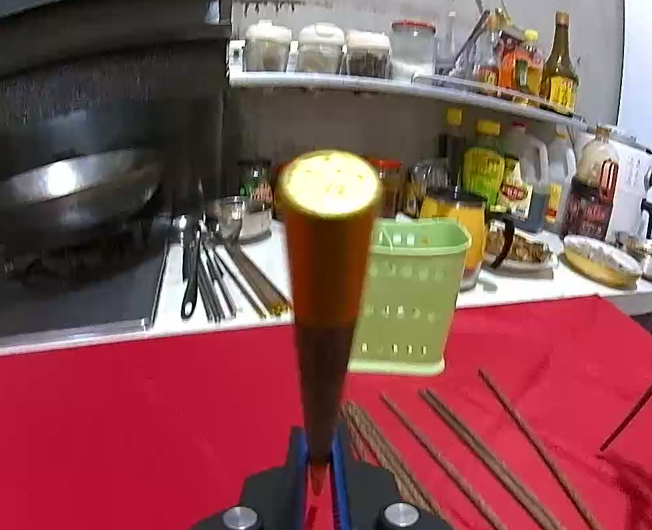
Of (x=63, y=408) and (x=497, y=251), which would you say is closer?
(x=63, y=408)

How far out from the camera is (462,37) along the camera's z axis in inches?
27.98

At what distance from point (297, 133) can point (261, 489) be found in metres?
0.795

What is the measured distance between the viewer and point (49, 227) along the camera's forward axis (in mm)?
437

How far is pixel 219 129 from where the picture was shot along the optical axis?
0.756 m

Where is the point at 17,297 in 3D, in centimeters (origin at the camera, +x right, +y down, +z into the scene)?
(-44.5, 2.6, 47.4)

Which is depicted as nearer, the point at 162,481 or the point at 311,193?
the point at 311,193

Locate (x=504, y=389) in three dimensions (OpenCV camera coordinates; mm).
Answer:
(177, 116, 366)

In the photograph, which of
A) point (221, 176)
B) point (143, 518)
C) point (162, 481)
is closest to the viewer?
point (143, 518)

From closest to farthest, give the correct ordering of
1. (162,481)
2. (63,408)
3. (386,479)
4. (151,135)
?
(386,479) < (162,481) < (63,408) < (151,135)

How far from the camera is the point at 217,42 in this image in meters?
0.684

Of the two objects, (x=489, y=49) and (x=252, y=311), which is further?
(x=489, y=49)

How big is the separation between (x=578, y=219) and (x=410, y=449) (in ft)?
2.539

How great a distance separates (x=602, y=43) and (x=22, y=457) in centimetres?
147.7

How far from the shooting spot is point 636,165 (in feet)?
2.571

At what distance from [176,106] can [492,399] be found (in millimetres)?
716

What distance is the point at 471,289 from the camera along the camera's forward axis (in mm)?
580

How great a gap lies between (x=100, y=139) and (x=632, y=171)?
117.6 centimetres

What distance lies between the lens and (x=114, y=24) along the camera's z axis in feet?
1.941

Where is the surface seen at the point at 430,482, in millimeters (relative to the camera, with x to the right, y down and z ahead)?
(78, 156, 262)

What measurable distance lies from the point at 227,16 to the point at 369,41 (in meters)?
0.261

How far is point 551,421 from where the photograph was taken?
1.060 ft

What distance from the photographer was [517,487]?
25.2cm
